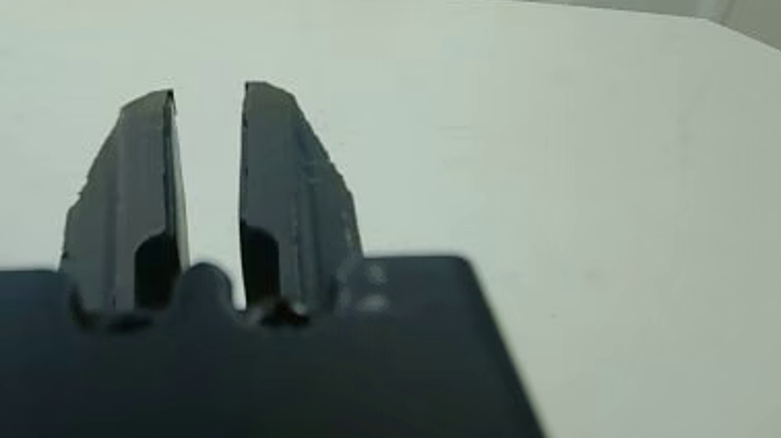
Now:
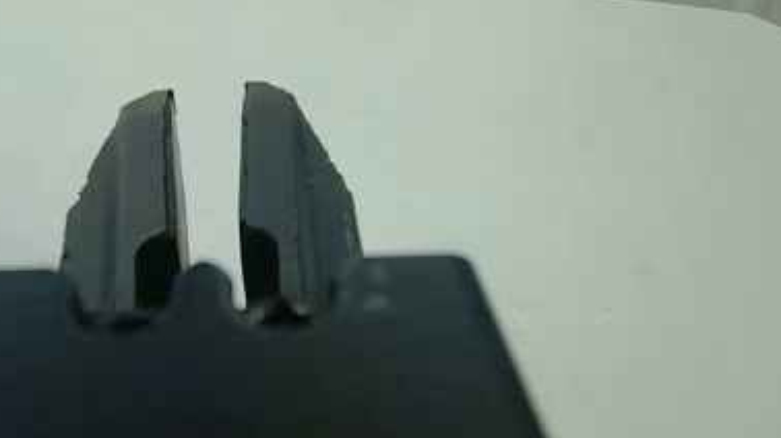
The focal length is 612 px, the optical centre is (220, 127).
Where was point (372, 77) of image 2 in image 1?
[341, 90]
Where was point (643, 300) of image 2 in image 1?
[604, 306]
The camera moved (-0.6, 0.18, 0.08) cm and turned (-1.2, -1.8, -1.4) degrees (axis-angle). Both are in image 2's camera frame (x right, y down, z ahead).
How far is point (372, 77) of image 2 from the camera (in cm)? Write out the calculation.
Match in image 1: (341, 90)
Lens distortion: small
With the camera's turn undone = (341, 90) rotated by (1.2, 1.8, 1.4) degrees = (362, 80)
Disparity in x = 362 - 372 = -10 px
Pixels from centre = 362 - 220 = 142 px
Depth = (focal length * move right - pixels from centre * move ahead) / disparity = (612 * (-0.6) - 142 * 0.08) / (-10) = (-367.2 - 11.36) / (-10) = -378.56 / (-10) = 37.9 cm
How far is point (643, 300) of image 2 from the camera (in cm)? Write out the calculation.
Match in image 1: (604, 306)
Lens distortion: small
With the camera's turn undone = (604, 306) rotated by (1.2, 1.8, 1.4) degrees = (624, 305)
Disparity in x = 624 - 643 = -19 px
Pixels from centre = 624 - 220 = 404 px
Depth = (focal length * move right - pixels from centre * move ahead) / disparity = (612 * (-0.6) - 404 * 0.08) / (-19) = (-367.2 - 32.32) / (-19) = -399.52 / (-19) = 21.0 cm
